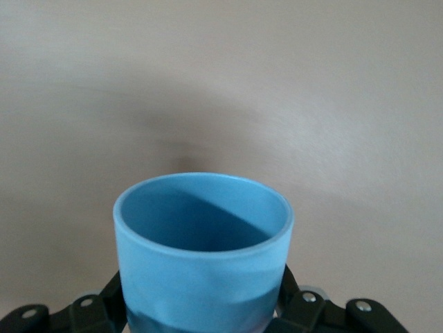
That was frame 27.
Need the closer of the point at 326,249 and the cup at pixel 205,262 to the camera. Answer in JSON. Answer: {"answer": "cup at pixel 205,262"}
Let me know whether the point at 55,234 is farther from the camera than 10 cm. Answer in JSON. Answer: {"answer": true}
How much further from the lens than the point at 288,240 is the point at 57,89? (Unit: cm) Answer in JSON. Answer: {"answer_cm": 13.1}
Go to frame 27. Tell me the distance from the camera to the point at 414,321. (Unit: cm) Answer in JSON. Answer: {"answer_cm": 25.3}
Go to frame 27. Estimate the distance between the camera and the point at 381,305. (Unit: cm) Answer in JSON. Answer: {"answer_cm": 10.0}
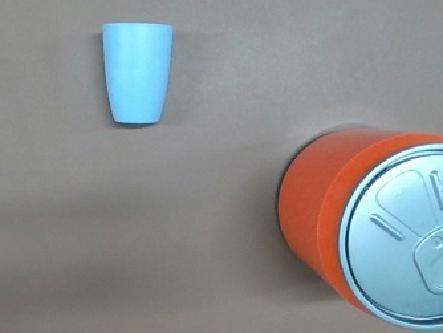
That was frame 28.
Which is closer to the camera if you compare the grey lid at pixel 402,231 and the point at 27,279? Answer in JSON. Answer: {"answer": "grey lid at pixel 402,231"}
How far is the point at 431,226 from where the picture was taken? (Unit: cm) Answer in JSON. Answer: {"answer_cm": 45.8}
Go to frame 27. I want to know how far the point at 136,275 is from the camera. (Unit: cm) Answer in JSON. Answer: {"answer_cm": 10.0}
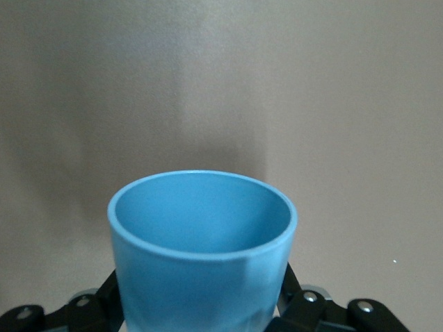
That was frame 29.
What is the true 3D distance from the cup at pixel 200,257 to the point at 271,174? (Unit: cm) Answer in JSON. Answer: {"answer_cm": 10.7}
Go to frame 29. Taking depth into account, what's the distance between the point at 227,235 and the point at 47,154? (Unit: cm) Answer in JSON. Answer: {"answer_cm": 11.4}
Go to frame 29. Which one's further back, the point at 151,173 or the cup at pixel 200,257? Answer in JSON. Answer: {"answer": "point at 151,173"}
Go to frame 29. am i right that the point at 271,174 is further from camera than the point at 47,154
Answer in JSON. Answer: {"answer": true}
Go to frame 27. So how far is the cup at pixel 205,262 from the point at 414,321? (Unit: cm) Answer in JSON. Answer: {"answer_cm": 27.4}
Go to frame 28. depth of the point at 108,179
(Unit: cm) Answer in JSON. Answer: {"answer_cm": 61.0}
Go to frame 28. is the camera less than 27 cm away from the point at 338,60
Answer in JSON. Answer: {"answer": false}
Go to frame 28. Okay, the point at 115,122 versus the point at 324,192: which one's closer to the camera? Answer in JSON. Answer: {"answer": "point at 324,192"}
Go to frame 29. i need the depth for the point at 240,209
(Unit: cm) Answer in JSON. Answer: {"answer_cm": 14.9}
